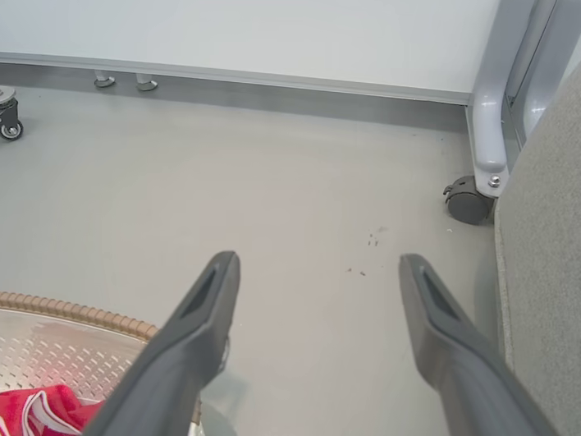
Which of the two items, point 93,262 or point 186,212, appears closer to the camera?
point 93,262

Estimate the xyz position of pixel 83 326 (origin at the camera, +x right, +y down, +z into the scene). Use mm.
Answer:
(-147, 77, 286)

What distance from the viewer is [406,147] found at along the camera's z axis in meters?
0.627

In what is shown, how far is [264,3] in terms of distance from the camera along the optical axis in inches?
22.36

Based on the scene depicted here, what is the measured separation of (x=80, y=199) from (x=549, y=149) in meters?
0.567

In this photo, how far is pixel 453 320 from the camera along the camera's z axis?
83mm

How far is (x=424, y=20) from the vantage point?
1.748ft

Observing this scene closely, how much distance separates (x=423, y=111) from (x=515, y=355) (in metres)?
0.515

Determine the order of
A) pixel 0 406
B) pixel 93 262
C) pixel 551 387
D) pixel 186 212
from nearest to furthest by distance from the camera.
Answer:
pixel 551 387, pixel 0 406, pixel 93 262, pixel 186 212

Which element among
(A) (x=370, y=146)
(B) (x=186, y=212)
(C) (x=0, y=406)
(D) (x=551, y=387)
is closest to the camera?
(D) (x=551, y=387)

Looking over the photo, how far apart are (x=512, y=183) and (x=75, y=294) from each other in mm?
480

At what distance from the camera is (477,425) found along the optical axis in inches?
2.49

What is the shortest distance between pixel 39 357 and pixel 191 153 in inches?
14.97

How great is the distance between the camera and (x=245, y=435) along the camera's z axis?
0.359 meters

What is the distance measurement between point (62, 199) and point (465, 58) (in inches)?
23.65

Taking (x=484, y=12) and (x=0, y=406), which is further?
(x=484, y=12)

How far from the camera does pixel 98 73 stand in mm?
769

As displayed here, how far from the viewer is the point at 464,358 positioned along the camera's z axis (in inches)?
2.93

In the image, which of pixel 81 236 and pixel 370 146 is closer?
pixel 81 236

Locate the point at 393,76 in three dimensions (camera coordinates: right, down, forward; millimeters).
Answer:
(152, -208, 597)

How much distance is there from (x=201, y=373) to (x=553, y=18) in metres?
0.594

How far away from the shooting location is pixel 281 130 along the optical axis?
671mm

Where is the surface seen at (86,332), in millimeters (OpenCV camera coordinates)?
(-147, 82, 290)
